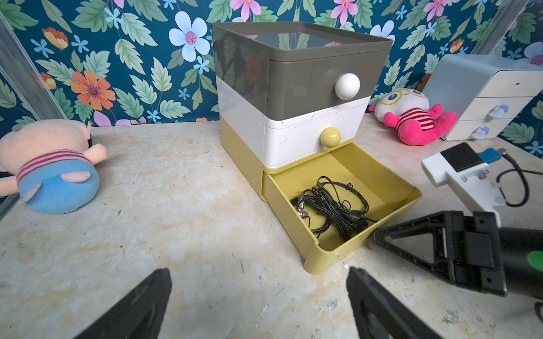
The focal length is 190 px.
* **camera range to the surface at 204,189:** 34 cm.
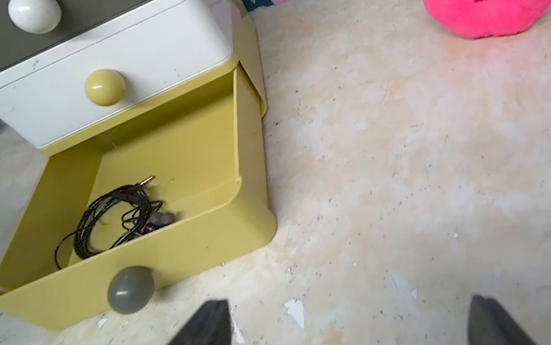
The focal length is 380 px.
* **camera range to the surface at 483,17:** 30 cm.
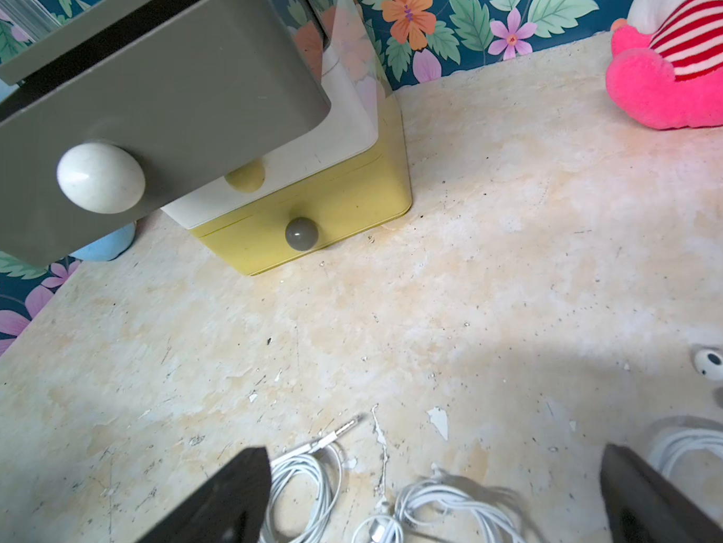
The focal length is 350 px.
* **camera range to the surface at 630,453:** 8 cm.
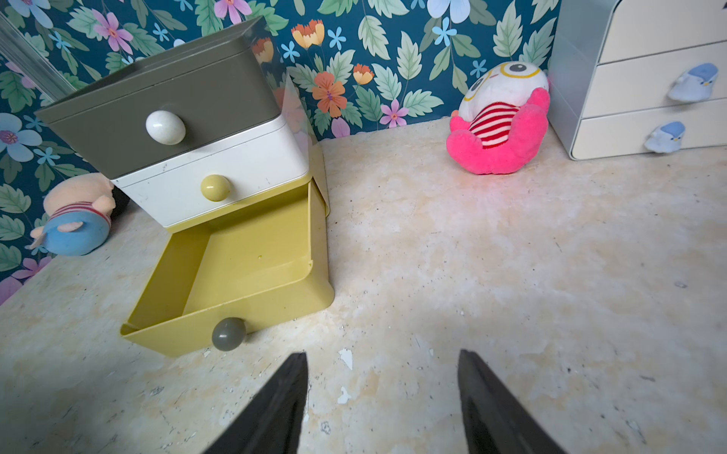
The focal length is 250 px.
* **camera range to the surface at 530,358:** 20 cm.
